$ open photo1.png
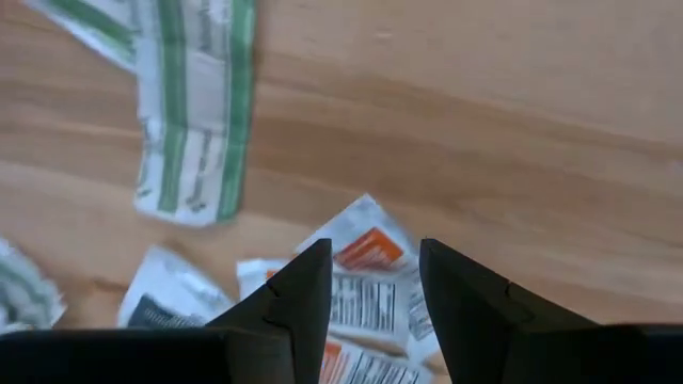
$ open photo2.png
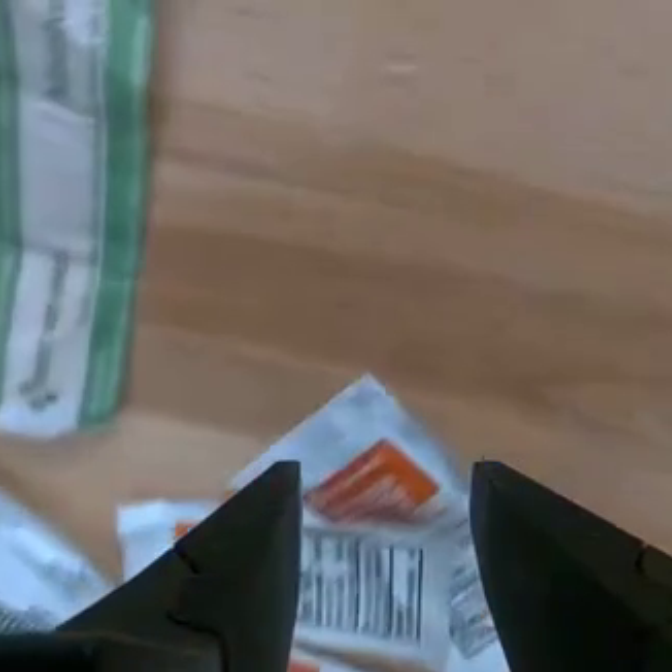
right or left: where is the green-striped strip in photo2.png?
left

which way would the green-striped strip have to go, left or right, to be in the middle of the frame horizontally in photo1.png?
right

